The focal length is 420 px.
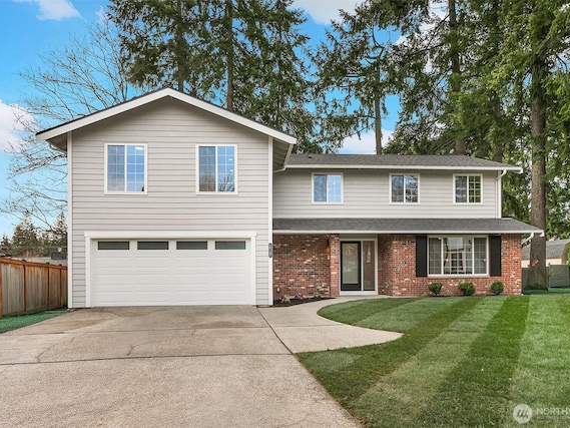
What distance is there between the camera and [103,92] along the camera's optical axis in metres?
20.1

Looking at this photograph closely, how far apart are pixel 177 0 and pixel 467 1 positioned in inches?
556

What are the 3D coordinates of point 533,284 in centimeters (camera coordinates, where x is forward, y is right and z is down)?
(1815, 1078, 304)

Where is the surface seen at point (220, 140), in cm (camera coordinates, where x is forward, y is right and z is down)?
(1249, -191, -219)

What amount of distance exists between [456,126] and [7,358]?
2028 cm

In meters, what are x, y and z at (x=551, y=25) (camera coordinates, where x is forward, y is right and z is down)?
(10.38, 6.61, -4.67)

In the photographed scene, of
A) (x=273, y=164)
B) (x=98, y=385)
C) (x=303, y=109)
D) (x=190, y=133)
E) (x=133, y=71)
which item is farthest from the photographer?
(x=303, y=109)

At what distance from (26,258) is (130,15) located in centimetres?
1329

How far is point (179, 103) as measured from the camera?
12.4 metres

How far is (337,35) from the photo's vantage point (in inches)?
947

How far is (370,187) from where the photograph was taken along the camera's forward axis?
15566mm

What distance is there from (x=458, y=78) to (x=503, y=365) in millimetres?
17531

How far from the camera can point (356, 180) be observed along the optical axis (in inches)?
611

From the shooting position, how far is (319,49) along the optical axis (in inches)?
949

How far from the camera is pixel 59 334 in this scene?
26.6 feet

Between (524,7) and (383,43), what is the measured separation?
9.77 meters

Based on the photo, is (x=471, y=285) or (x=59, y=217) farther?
(x=59, y=217)

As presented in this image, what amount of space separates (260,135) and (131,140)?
12.5ft

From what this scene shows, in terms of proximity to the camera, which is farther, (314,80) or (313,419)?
(314,80)

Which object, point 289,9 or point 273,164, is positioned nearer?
point 273,164

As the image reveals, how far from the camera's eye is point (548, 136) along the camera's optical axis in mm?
14932

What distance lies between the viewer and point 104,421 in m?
3.87

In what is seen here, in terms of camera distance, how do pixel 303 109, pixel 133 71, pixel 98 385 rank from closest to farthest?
pixel 98 385, pixel 133 71, pixel 303 109
